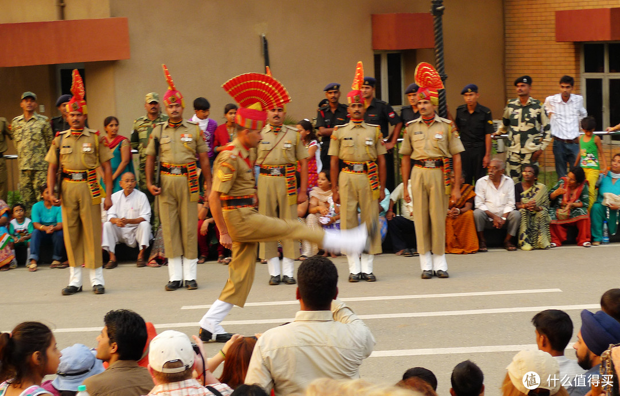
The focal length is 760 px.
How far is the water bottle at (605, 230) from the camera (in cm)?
1052.3
